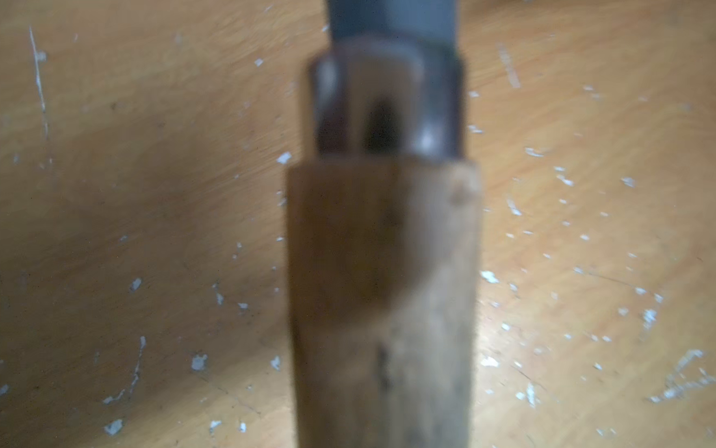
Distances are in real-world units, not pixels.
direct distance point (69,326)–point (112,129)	102 mm
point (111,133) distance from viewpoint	163 mm
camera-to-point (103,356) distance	153 mm
